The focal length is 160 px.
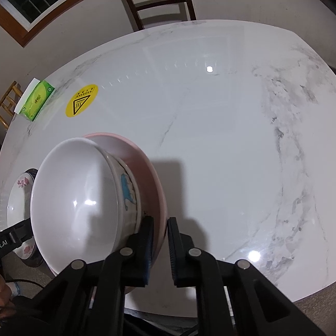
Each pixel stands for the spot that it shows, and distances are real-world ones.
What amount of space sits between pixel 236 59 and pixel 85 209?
0.36 meters

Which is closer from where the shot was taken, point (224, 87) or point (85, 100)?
point (224, 87)

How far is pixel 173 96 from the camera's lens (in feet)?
0.78

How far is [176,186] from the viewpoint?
0.616 ft

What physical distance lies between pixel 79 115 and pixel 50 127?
0.353 feet

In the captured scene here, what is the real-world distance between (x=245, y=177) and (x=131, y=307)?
8.86 inches

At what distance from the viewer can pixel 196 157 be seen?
19.4cm

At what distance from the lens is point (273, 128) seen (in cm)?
18.3

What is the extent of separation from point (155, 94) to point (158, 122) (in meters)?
0.06

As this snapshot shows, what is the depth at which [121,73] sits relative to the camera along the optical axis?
0.30 metres

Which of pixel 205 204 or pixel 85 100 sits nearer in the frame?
pixel 205 204

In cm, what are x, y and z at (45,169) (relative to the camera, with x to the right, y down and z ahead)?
(-11.7, -0.1, 12.0)

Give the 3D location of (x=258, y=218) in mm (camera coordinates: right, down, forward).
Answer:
(104, 55, 153)

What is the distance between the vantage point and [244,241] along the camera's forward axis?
14.9cm

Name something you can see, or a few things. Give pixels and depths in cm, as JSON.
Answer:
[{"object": "polished marble table", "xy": [226, 134], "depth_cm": 19.5}]

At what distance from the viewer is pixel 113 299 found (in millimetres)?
41

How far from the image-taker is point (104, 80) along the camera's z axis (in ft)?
1.00

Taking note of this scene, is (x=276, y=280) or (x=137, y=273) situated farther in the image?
(x=276, y=280)
